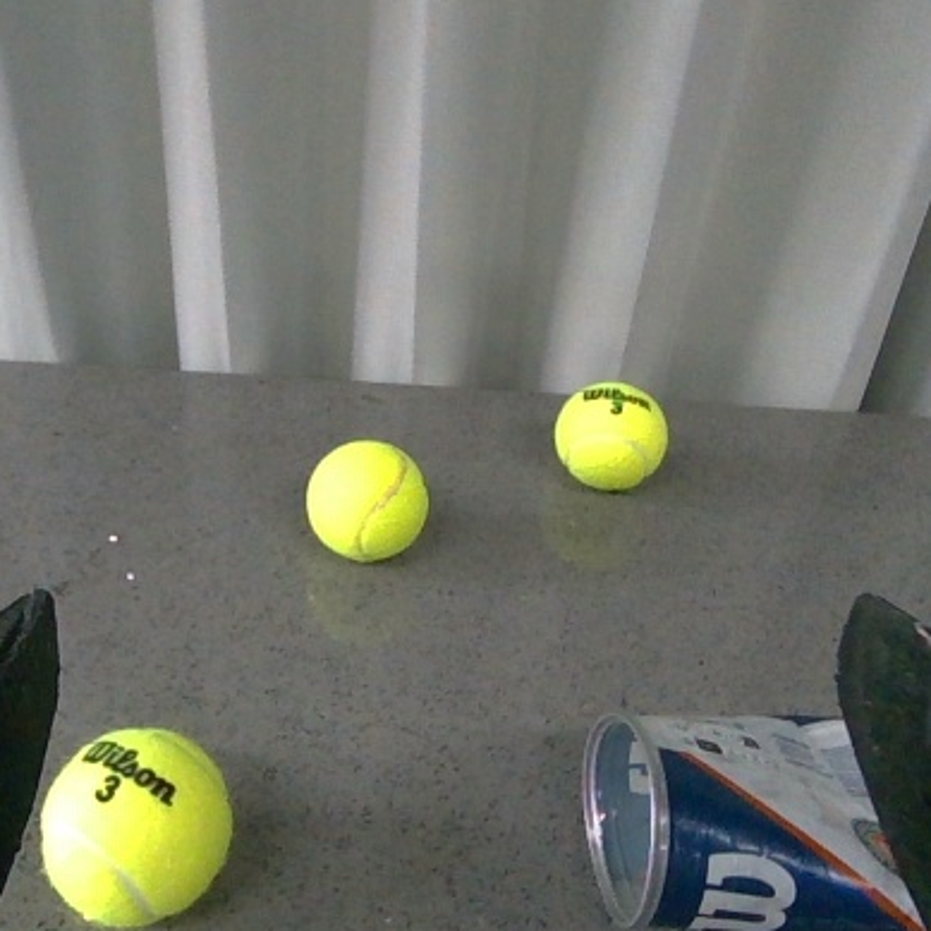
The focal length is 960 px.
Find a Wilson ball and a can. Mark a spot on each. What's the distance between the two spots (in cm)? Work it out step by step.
Wilson ball: at (137, 824), depth ≈ 31.8 cm
Can: at (750, 822), depth ≈ 30.8 cm
Gap in the image plane ≈ 20.1 cm
Depth gap = 31.8 - 30.8 = 1.0 cm
Distance = √(gap in the image plane² + depth gap²) = √(20.1² + 1.0²) = 20.1 cm
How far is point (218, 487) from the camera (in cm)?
59.4
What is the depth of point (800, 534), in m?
0.587
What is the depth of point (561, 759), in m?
0.425
